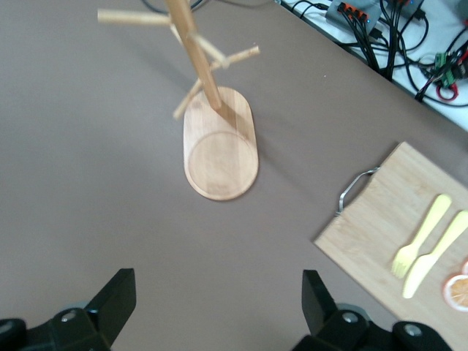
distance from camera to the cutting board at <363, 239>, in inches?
roughly 18.7 inches
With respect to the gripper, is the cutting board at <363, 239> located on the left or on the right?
right
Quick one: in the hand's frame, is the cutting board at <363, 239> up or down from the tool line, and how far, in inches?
down by 2.6 inches
